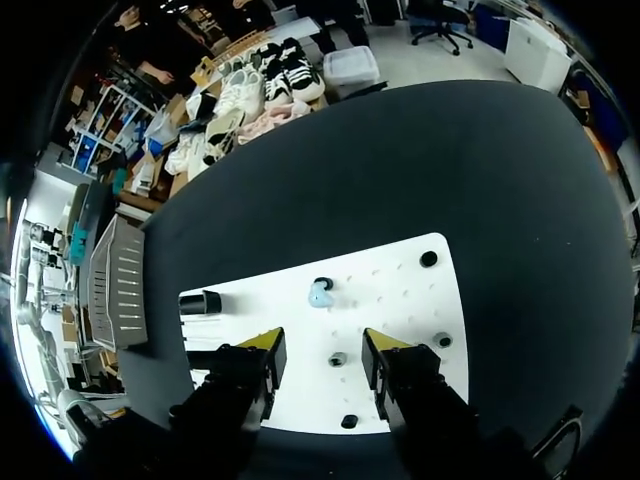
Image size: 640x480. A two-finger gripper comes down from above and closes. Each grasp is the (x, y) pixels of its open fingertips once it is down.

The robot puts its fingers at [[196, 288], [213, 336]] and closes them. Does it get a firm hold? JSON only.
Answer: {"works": false, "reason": "misses"}

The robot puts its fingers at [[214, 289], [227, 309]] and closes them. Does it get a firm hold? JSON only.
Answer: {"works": true}

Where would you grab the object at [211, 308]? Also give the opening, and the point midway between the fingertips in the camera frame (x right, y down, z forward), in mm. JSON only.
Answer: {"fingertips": [[212, 272], [231, 330]], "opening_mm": 63, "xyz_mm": [-101, 49, 185]}

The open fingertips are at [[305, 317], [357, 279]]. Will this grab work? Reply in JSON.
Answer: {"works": true}

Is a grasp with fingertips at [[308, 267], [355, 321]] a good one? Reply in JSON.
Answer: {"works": true}

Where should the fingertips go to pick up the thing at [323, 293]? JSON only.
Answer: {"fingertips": [[311, 310], [345, 280]]}

